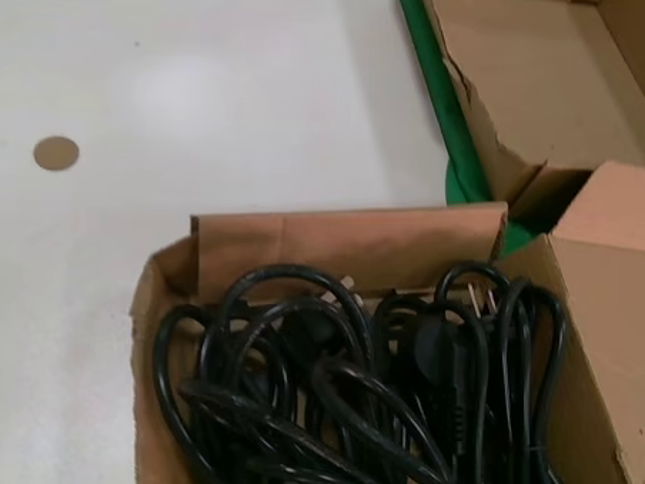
Query: Using depth, how far is the point at [263, 183] from the point at [591, 459]?
Result: roughly 0.240m
Query: Using depth, how far is the point at [561, 72] from the point at [14, 399]?
Result: roughly 0.458m
Query: Using depth, how far is the point at [183, 337] from the point at [253, 100]?
Result: roughly 0.190m
Query: Check if the point at [253, 100] is closer to camera than the point at [183, 337].
Result: no
